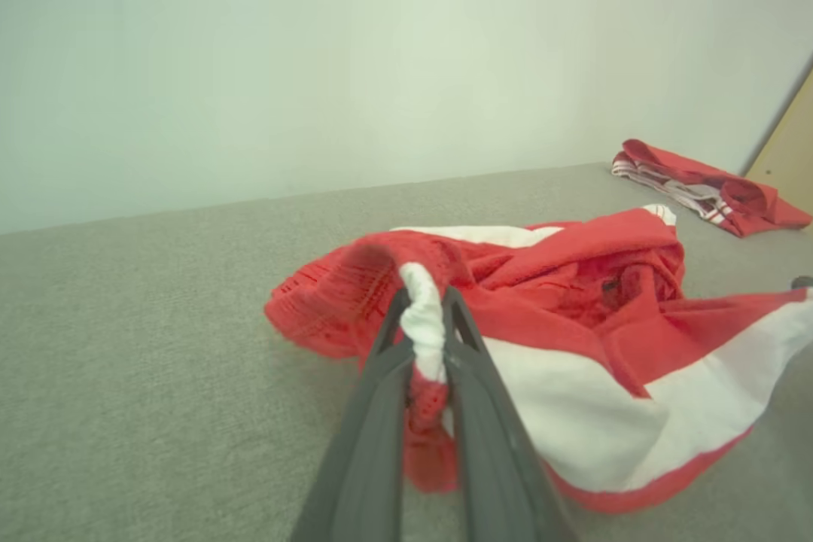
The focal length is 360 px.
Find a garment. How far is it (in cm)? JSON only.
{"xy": [739, 204], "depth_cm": 39.3}
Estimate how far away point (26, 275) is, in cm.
23.7
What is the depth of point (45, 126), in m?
0.375
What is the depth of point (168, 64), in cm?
39.4
